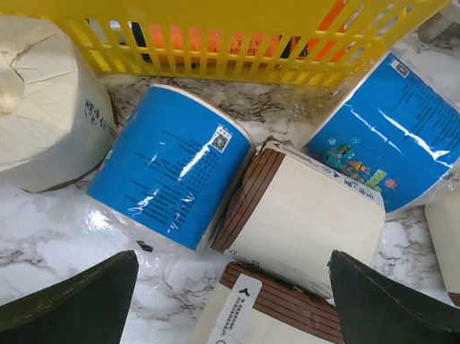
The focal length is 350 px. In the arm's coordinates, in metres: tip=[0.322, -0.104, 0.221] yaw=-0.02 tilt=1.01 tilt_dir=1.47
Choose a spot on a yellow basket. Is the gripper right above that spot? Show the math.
Yellow basket: pixel (194, 39)
Spot straight below the gripper: (214, 260)
Error right in the image ≈ -0.022 m
Error up in the image ≈ 0.176 m
Image right, in the arm's axes = (cos(yaw), sin(yaw)) = (cos(-0.02), sin(-0.02)) = (1.000, -0.020)
Image up, in the arm's axes = (-sin(yaw), cos(yaw)) = (0.020, 1.000)
Move = error right × image right + error up × image up = -0.022 × (1.000, -0.020) + 0.176 × (0.020, 1.000) = (-0.018, 0.176) m
Goal = tip + move = (0.322, -0.104) + (-0.018, 0.176) = (0.304, 0.072) m
Distance to move = √((-0.018)² + 0.176²) = 0.177 m
Lined up (within 0.02 m)? 0.177 ≥ 0.02, so no
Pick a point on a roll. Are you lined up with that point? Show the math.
Roll: pixel (296, 210)
Spot straight below the gripper: (214, 260)
Error right in the image ≈ 0.053 m
Error up in the image ≈ 0.036 m
Image right, in the arm's axes = (cos(yaw), sin(yaw)) = (cos(-0.02), sin(-0.02)) = (1.000, -0.020)
Image up, in the arm's axes = (-sin(yaw), cos(yaw)) = (0.020, 1.000)
Move = error right × image right + error up × image up = 0.053 × (1.000, -0.020) + 0.036 × (0.020, 1.000) = (0.054, 0.035) m
Goal = tip + move = (0.322, -0.104) + (0.054, 0.035) = (0.376, -0.069) m
Distance to move = √(0.054² + 0.035²) = 0.064 m
Lined up (within 0.02 m)? 0.064 ≥ 0.02, so no
